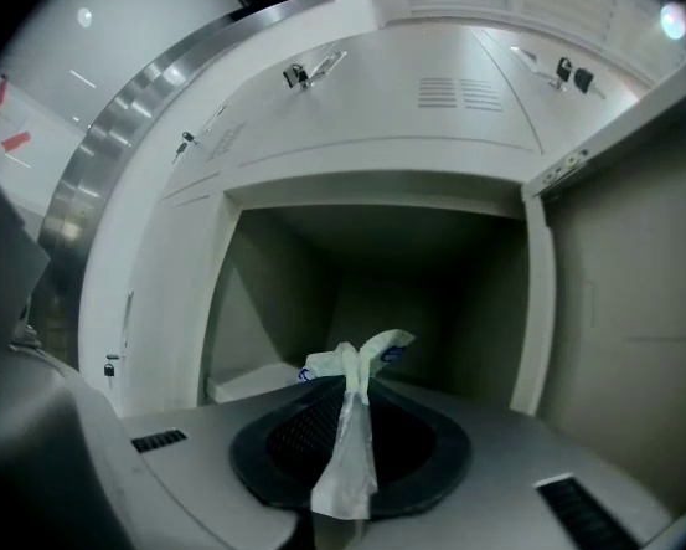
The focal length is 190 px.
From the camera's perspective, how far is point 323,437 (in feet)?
0.272

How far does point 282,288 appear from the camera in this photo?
0.306m

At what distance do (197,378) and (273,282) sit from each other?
166 mm

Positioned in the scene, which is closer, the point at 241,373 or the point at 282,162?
the point at 282,162

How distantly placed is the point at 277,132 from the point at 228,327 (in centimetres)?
23.0

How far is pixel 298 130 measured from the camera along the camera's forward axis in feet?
0.497

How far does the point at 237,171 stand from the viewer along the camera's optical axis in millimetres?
173

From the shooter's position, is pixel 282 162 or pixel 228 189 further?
pixel 228 189

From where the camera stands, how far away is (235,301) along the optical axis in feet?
0.732

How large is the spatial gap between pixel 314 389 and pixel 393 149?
5.88 inches

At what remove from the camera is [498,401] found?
0.072m

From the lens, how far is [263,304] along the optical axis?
0.897 feet

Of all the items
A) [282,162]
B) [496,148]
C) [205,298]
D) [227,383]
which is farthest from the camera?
[227,383]

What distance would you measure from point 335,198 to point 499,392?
168 millimetres

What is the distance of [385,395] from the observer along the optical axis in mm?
82

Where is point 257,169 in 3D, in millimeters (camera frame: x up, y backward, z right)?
(99, -158, -81)

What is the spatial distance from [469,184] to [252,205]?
0.186 meters

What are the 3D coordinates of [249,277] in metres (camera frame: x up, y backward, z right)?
(-0.002, -0.241, -0.125)

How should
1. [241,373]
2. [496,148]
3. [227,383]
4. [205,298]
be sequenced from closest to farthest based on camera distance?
[496,148] < [205,298] < [227,383] < [241,373]

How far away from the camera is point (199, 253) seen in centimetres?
16.4

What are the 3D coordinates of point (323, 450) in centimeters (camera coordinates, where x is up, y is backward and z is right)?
(-9.8, -8.1, -1.3)

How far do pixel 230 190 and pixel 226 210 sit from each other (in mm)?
21

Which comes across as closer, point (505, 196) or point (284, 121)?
point (505, 196)
